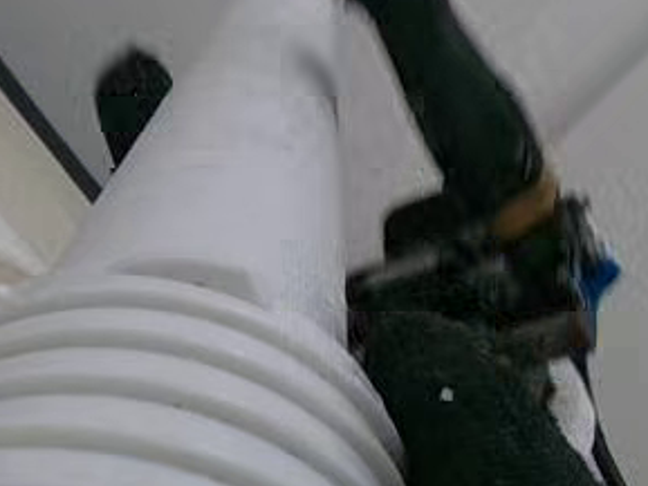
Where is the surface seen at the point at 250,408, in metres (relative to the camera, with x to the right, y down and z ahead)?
(-0.006, 0.013, 0.073)

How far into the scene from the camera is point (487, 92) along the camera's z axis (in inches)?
7.64

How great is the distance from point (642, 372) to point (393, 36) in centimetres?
56.1

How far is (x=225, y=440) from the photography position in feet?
0.23

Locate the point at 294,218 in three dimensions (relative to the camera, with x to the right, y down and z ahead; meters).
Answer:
(-0.004, -0.003, 0.115)

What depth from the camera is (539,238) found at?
0.21 m

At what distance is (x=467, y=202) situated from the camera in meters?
0.20

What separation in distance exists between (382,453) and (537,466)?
0.48 inches

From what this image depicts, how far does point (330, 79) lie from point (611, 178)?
0.54m

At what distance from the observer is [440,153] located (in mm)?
200

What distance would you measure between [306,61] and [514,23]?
551mm

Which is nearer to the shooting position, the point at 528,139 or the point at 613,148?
the point at 528,139

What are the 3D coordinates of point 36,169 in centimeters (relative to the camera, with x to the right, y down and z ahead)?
(-16.8, -4.3, 52.9)

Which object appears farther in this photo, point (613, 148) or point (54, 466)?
point (613, 148)

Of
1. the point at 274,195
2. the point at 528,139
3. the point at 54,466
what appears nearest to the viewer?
the point at 54,466

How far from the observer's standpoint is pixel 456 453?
0.07m

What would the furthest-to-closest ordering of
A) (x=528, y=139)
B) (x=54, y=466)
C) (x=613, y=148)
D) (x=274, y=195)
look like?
(x=613, y=148) → (x=528, y=139) → (x=274, y=195) → (x=54, y=466)

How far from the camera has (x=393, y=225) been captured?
232mm

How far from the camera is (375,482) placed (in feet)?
0.24

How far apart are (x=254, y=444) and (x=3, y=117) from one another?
20.09 inches

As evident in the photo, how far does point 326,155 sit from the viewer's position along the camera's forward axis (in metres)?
0.15
